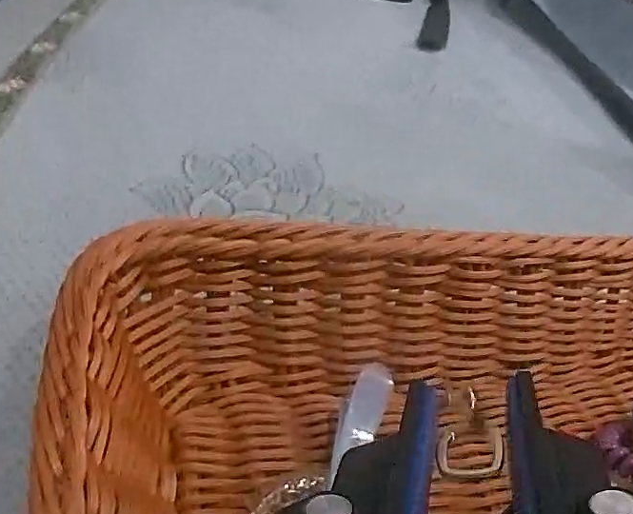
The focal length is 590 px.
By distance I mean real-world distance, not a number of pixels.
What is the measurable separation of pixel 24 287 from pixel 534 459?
0.233 m

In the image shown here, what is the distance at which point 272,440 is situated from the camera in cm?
19.7

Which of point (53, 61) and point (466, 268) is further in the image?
point (53, 61)

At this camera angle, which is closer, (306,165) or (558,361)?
(558,361)

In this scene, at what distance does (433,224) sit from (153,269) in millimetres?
190

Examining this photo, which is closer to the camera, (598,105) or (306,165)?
(306,165)

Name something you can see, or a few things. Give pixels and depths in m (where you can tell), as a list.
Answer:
- small metal clasp (472, 455)
- orange wicker basket (285, 307): 0.206 m

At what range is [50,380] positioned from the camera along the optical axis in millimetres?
141

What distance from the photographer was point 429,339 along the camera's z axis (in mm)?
219

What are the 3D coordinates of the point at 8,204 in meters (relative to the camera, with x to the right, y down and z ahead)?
(-0.171, -0.027, 0.287)

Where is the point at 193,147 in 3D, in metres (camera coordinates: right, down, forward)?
(-0.078, -0.066, 0.353)

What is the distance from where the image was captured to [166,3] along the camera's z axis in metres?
0.588

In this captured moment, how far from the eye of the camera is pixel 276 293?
8.00 inches

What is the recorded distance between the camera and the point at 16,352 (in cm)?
21.9

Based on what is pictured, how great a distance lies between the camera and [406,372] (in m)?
0.222

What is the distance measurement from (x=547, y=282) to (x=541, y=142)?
28.8cm

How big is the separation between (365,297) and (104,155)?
0.674 feet

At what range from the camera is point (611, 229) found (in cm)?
37.4
